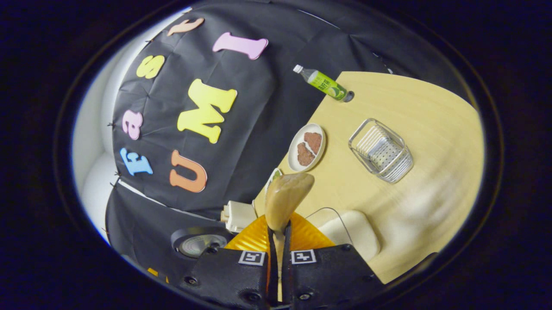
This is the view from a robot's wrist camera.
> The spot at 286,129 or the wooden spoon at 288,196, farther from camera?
The spot at 286,129 lies farther out.
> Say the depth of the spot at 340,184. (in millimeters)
The camera is 330 millimeters from the spot at 340,184.
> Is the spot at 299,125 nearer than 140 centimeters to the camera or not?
yes
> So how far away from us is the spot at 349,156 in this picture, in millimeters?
The spot at 349,156 sits about 334 millimeters away.
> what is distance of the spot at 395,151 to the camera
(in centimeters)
It's roughly 20 centimeters from the lens.
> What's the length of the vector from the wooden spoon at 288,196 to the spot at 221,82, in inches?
I get 29 inches.
